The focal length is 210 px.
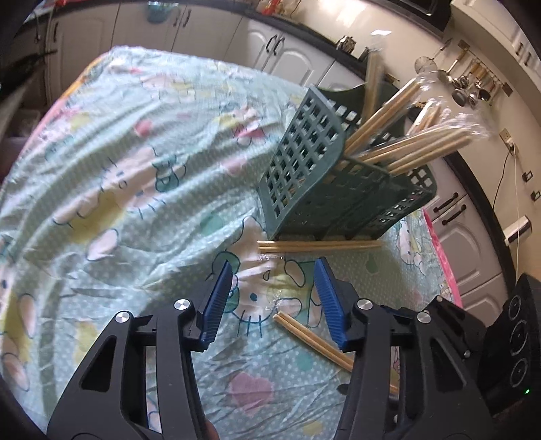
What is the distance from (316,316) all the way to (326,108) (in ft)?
0.550

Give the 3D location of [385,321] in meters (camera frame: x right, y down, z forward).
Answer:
(0.043, 0.039, 0.062)

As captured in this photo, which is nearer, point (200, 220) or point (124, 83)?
point (200, 220)

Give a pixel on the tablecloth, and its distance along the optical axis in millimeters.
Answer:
[118, 169], 155 millimeters

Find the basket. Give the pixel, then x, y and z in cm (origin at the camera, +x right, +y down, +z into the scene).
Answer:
[325, 190], at (4.0, -1.9, 14.7)

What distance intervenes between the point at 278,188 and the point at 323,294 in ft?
0.355

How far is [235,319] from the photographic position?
0.139 m

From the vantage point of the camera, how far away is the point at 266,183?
208 mm

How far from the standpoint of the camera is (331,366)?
14.3 cm

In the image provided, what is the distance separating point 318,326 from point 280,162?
0.491ft

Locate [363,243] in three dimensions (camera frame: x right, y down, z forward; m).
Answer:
(0.119, 0.035, 0.247)

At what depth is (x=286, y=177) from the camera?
17.4 cm

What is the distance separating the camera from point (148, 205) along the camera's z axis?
0.504 feet

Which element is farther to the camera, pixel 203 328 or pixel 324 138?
pixel 324 138

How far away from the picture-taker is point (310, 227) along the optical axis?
0.197m

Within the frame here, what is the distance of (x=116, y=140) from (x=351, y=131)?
243 mm

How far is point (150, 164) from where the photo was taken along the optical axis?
17.3 centimetres

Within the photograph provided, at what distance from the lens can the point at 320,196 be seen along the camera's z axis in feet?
0.500

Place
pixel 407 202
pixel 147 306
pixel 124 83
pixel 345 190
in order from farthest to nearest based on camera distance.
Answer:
pixel 124 83 > pixel 407 202 > pixel 345 190 > pixel 147 306
